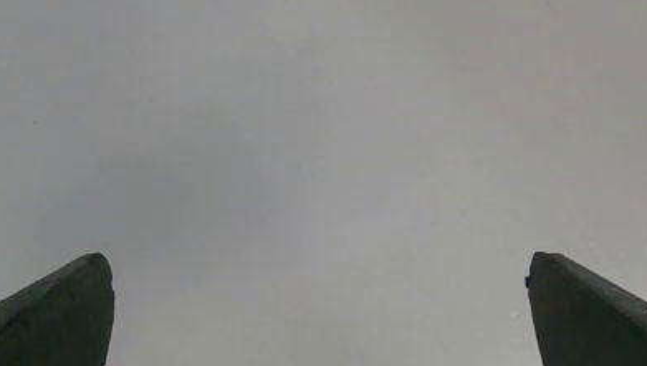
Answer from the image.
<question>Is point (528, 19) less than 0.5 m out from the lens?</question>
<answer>Yes.</answer>
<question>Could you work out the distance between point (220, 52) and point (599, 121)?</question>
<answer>The 3D distance between point (220, 52) and point (599, 121) comes to 0.155 m.</answer>
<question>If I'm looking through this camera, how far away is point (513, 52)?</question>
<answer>The estimated depth of point (513, 52) from the camera is 0.285 m.</answer>
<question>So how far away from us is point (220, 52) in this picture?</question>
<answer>From the lens, point (220, 52) is about 0.295 m away.</answer>
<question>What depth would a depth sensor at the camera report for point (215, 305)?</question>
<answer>In this image, the depth of point (215, 305) is roughly 0.291 m.</answer>
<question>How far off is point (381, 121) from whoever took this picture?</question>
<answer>Point (381, 121) has a depth from the camera of 0.289 m.</answer>
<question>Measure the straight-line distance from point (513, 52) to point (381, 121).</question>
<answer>The real-world distance between point (513, 52) and point (381, 121) is approximately 0.060 m.</answer>
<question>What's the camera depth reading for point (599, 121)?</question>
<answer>In camera coordinates, point (599, 121) has a depth of 0.282 m.</answer>
